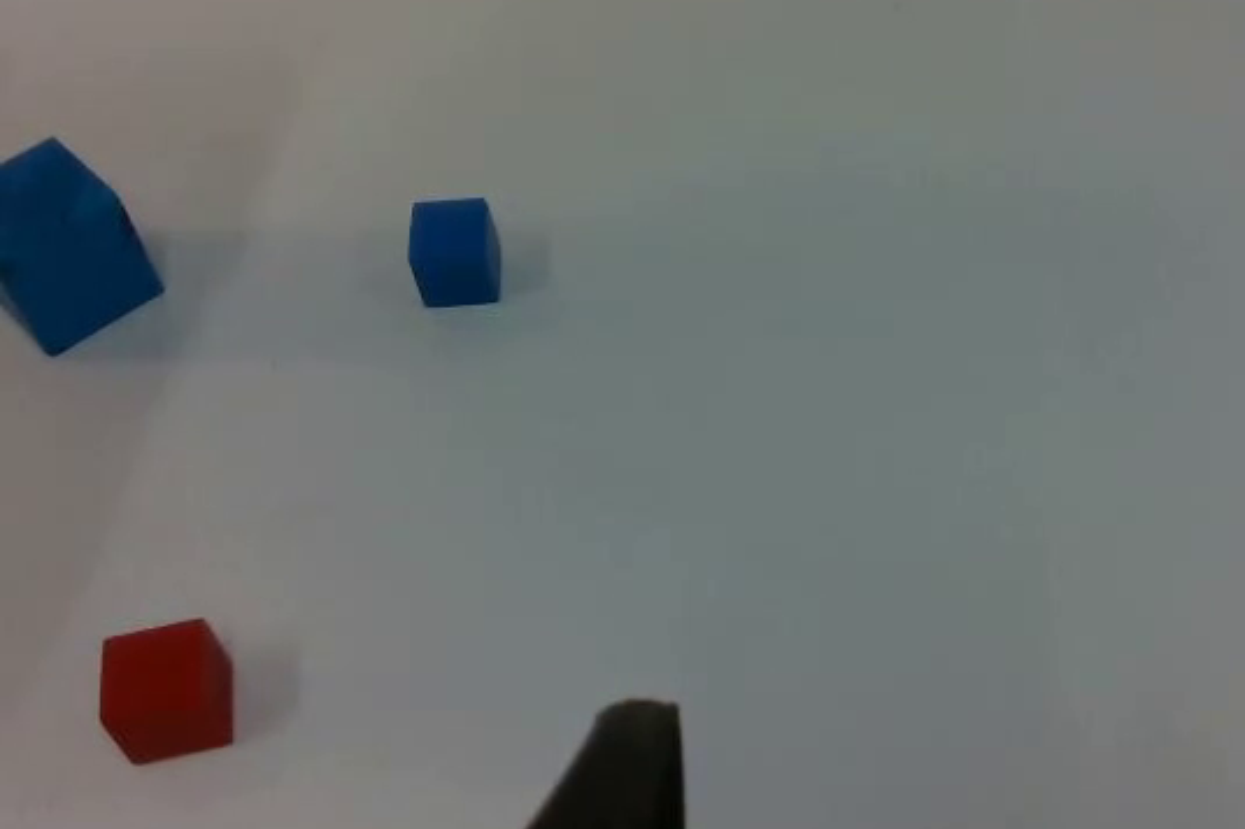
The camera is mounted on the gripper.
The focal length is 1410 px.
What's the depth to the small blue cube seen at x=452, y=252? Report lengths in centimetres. Estimated at 52.5 centimetres.
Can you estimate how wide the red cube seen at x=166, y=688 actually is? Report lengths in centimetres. It's about 3.9 centimetres across.
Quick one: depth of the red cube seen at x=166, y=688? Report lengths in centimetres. The red cube seen at x=166, y=688 sits about 41.2 centimetres away.
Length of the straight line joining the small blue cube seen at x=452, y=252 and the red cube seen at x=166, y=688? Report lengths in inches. Around 7.4 inches.
